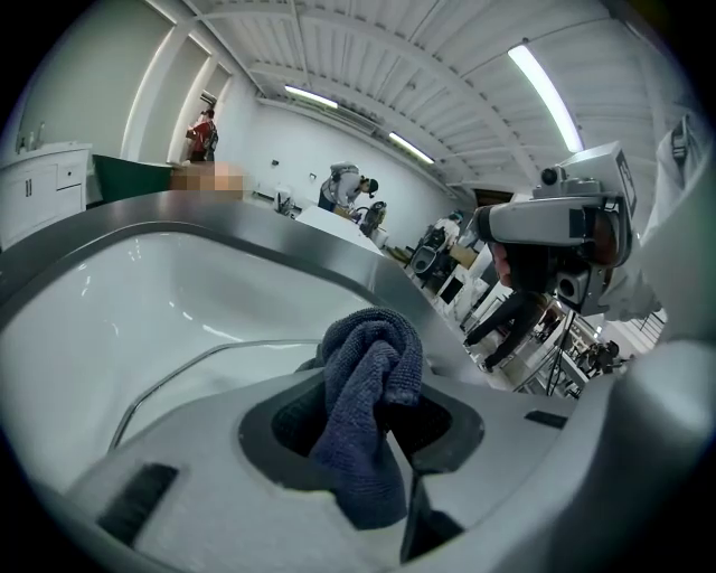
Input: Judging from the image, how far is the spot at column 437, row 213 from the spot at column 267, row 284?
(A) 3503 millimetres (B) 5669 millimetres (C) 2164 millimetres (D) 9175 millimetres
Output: B
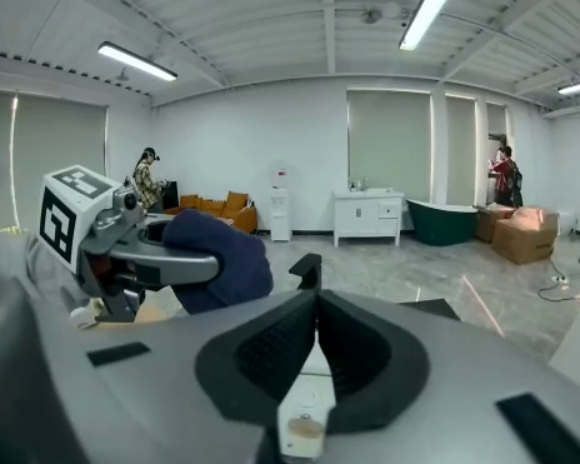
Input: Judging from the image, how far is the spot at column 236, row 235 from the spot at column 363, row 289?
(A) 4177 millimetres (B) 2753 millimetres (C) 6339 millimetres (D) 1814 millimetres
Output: D
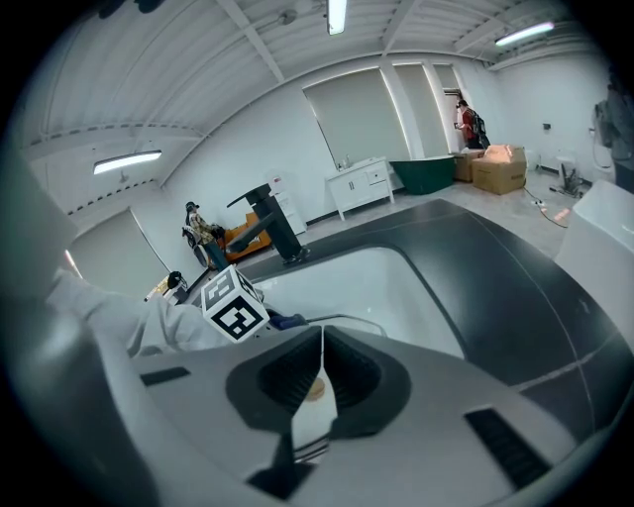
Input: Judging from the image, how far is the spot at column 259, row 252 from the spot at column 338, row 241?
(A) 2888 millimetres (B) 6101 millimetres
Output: A
